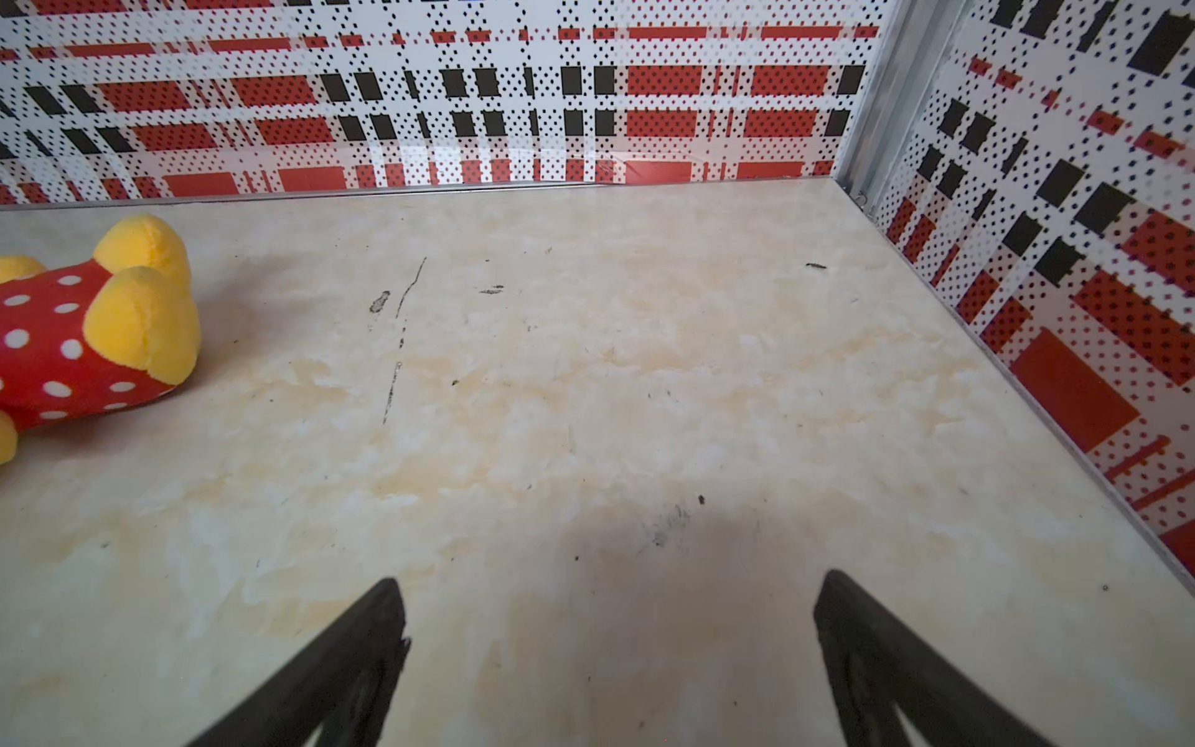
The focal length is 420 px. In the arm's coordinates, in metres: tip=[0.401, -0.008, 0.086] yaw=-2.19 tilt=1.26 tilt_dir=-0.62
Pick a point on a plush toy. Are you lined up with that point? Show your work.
Plush toy: at (131, 322)
Going straight down, the gripper lands at: (602, 682)
Gap right in the picture ≈ -0.213 m
Gap up in the picture ≈ 0.118 m
Picture right, in the arm's axes = (cos(yaw), sin(yaw)) = (cos(-2.19), sin(-2.19)) = (-0.580, -0.814)
Picture up, in the arm's axes = (-sin(yaw), cos(yaw)) = (0.814, -0.580)
Move = gap right × picture right + gap up × picture up = -0.213 × (-0.580, -0.814) + 0.118 × (0.814, -0.580) = (0.220, 0.105) m
Target = tip + move = (0.401, -0.008) + (0.220, 0.105) = (0.621, 0.097) m
Length of the move = √(0.220² + 0.105²) = 0.244 m
Lined up (within 0.02 m)? 0.244 ≥ 0.02, so no
